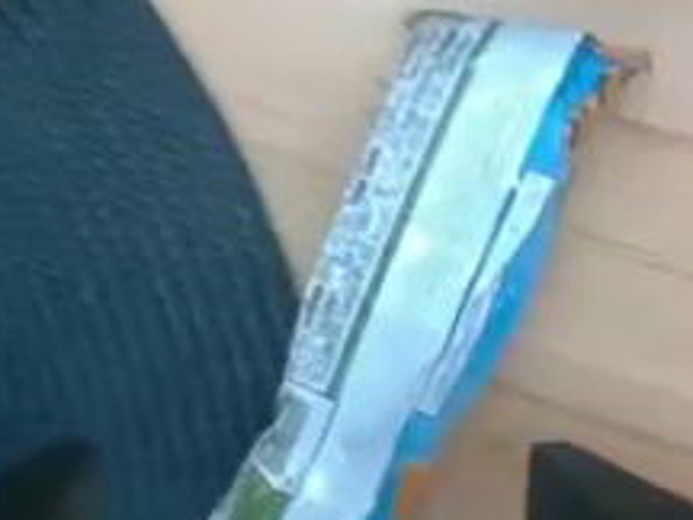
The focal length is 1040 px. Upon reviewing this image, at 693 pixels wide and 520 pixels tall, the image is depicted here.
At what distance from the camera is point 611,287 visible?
0.643 ft

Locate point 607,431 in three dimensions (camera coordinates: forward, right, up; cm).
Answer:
(19.7, 4.7, -3.2)

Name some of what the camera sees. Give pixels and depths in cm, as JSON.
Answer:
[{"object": "silvery bar", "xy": [421, 329], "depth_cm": 17.0}]

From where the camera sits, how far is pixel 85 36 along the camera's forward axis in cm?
20.3

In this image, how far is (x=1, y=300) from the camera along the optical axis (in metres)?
0.21

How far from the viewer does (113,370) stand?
0.21m

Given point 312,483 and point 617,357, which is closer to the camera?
point 312,483

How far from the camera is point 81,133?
0.671 ft

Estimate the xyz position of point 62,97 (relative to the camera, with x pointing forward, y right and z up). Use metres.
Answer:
(0.204, -0.057, 0.032)

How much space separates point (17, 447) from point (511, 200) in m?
0.11

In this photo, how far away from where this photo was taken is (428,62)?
7.17 inches

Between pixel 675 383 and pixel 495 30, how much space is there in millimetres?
71

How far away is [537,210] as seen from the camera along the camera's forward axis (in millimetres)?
170

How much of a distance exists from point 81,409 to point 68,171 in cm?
4.8

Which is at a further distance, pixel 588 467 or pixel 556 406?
pixel 556 406

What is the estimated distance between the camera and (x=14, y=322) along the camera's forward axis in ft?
0.68

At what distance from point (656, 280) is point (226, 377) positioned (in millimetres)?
81

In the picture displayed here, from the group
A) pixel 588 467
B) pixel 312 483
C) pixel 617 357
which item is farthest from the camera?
pixel 617 357
